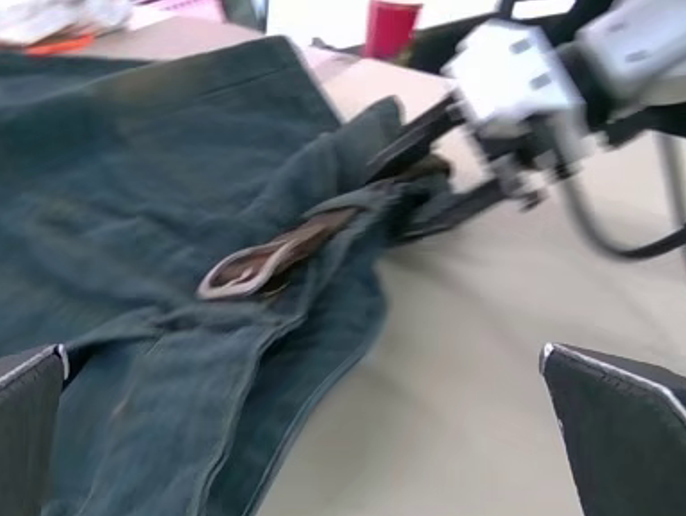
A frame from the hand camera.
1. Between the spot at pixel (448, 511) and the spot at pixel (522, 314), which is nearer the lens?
That's the spot at pixel (448, 511).
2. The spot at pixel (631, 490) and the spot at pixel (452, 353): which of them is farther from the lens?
the spot at pixel (452, 353)
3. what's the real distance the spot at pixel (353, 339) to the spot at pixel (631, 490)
About 20.8 centimetres apart.
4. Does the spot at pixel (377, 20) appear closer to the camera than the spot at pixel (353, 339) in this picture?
no
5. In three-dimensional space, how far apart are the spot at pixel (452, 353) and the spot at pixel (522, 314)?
5.8 centimetres or so.
